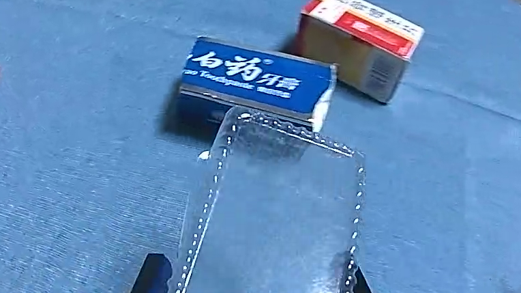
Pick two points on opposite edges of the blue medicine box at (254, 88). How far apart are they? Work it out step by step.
True size: about 8.7 cm
Endpoints: (182, 74), (329, 104)
Size in pixels = sqrt((329 - 182)^2 + (104 - 74)^2) = 150 px
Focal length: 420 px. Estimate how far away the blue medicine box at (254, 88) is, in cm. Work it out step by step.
Depth = focal length * true size / size in pixels = 420 * 8.7 / 150 = 24.4 cm
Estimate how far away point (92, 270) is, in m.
0.20
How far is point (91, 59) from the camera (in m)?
0.30
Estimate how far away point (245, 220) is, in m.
0.10
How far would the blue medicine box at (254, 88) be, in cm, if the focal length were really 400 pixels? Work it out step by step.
Depth = focal length * true size / size in pixels = 400 * 8.7 / 150 = 23.2 cm
